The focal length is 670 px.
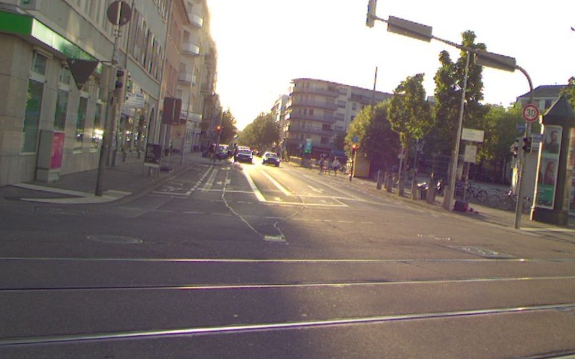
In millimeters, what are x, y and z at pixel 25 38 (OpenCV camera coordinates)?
(-5633, -2948, 14871)

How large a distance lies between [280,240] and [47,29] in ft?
30.9

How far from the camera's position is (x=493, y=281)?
406 inches

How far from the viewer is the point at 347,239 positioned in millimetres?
13613

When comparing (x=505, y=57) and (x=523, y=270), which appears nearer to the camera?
(x=523, y=270)

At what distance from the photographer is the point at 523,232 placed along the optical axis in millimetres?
22355

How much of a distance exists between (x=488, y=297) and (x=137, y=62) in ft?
89.9

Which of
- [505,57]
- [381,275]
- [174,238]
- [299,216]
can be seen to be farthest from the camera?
[505,57]

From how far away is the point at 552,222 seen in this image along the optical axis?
27423mm

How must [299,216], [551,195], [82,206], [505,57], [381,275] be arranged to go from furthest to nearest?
[551,195], [505,57], [299,216], [82,206], [381,275]

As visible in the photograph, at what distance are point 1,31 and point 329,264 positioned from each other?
910cm

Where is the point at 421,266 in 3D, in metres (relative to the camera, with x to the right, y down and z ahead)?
(2.27, 1.39, 11.18)

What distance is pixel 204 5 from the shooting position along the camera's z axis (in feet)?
250

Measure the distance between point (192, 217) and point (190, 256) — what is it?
6.02m

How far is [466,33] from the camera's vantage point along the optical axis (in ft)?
106

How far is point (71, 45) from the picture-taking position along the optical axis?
720 inches

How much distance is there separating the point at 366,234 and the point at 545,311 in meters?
6.98

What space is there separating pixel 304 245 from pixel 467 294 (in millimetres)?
3837

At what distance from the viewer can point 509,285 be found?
10.1 m

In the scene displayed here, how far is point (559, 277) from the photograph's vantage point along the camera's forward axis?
1168 cm

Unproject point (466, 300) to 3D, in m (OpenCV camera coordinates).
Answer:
(2.26, 1.46, 8.36)

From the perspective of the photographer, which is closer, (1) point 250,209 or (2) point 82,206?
(2) point 82,206
